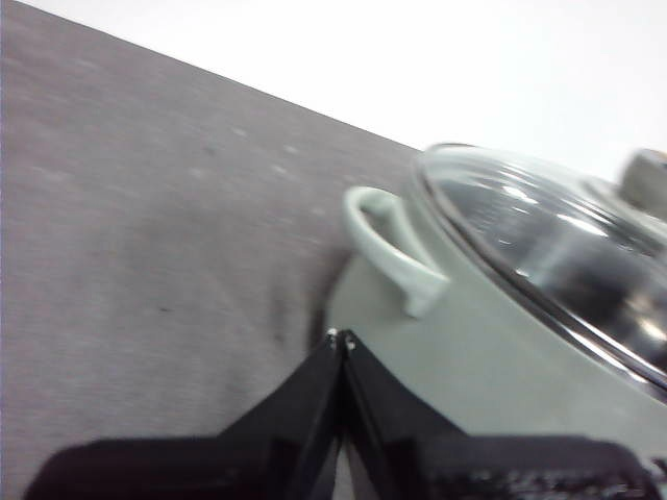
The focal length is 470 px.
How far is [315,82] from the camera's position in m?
0.712

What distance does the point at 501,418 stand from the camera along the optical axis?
18.9 cm

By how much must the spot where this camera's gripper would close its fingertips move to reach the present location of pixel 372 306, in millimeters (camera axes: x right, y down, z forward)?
(16, 1, 104)

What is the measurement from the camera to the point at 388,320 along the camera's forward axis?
0.225m

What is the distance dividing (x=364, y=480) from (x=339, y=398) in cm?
2.3

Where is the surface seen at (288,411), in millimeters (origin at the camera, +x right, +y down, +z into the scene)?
(-10, 30, 87)

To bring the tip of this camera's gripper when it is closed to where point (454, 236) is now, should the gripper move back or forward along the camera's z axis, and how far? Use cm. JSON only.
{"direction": "forward", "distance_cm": 7.0}

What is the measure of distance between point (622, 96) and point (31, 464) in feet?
2.987

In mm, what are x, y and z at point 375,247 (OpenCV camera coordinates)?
(14, -1, 197)

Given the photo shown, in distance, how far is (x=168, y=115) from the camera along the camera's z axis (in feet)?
1.650

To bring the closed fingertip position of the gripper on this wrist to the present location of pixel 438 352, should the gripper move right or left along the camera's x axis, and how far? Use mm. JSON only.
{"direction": "right", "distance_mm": 42}

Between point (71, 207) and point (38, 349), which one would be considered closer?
point (38, 349)

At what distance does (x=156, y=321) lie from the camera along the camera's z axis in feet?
0.891

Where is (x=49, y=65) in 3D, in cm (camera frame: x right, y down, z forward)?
(-29.9, -19.0, 48.6)

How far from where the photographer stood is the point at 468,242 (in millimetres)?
198

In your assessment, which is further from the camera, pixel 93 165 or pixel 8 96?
pixel 8 96

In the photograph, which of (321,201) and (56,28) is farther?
(56,28)

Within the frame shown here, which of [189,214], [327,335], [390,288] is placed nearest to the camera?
[327,335]

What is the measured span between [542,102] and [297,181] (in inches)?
19.59

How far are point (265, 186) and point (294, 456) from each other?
15.95 inches

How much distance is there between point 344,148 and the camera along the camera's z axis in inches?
25.19

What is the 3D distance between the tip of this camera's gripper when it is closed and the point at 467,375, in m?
0.085

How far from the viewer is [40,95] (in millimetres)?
429

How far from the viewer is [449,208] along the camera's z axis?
21.4 centimetres

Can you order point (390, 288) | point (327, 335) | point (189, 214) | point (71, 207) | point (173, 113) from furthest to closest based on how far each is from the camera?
point (173, 113) → point (189, 214) → point (71, 207) → point (390, 288) → point (327, 335)

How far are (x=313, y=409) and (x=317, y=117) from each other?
0.658 meters

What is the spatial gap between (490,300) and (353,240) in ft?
0.200
